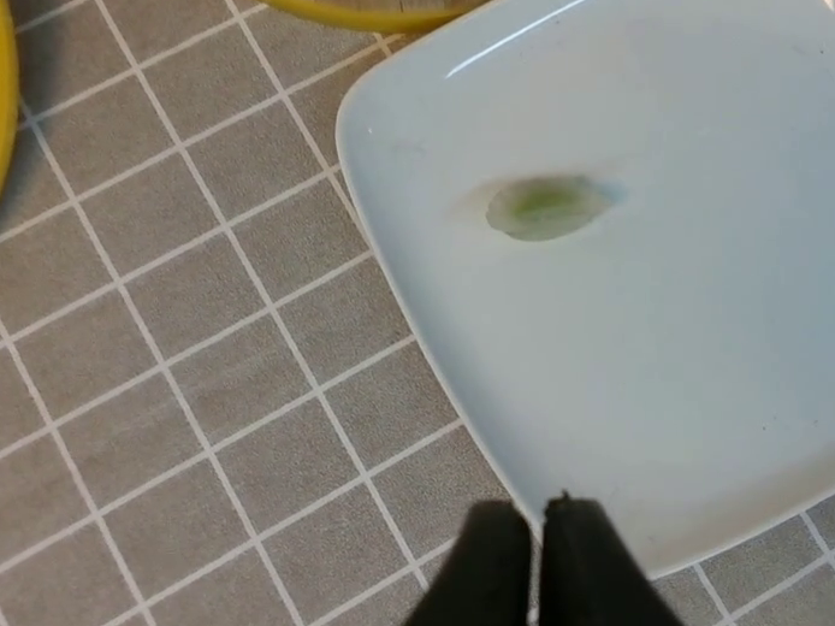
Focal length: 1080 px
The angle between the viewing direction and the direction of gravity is 12 degrees.
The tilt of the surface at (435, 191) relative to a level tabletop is 10 degrees.
